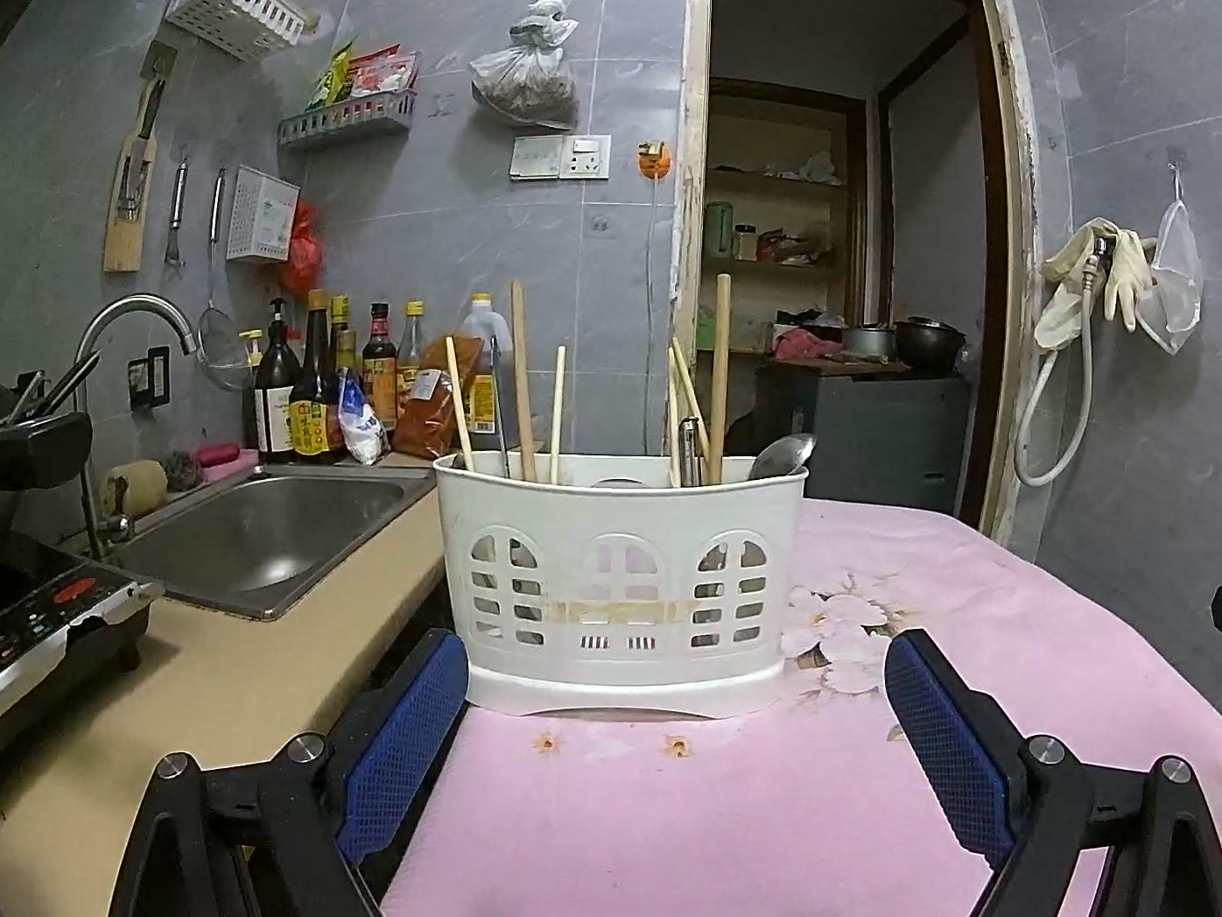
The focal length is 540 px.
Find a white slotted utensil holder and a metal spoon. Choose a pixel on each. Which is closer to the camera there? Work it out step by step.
White slotted utensil holder: pixel (621, 587), depth ≈ 23.9 cm
Metal spoon: pixel (783, 455), depth ≈ 26.4 cm
Depths: 23.9 < 26.4
Closer: white slotted utensil holder
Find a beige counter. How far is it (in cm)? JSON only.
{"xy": [257, 683], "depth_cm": 22.7}
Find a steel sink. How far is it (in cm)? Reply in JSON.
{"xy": [257, 534], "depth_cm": 60.5}
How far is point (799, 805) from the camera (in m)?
0.200
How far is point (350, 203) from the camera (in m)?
0.774
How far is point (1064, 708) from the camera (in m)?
0.243
